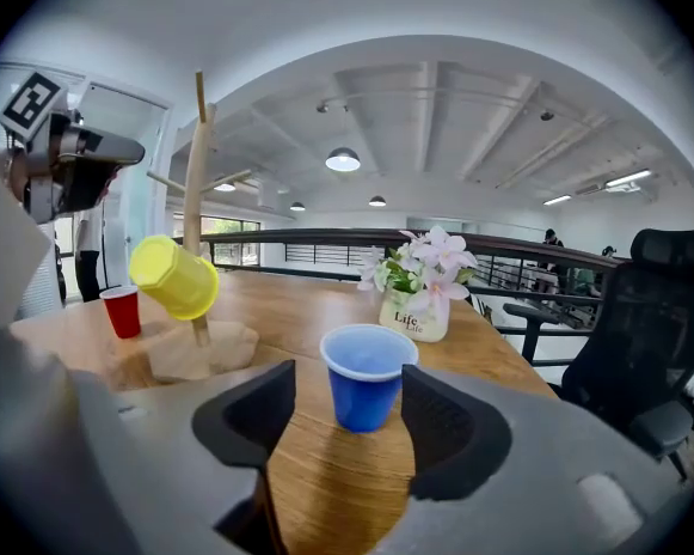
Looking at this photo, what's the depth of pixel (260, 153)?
390.7 cm
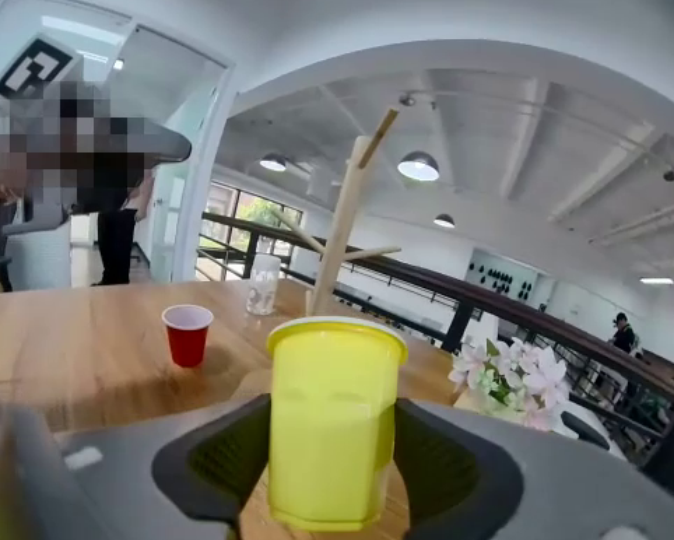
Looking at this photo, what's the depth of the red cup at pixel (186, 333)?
23.6 cm
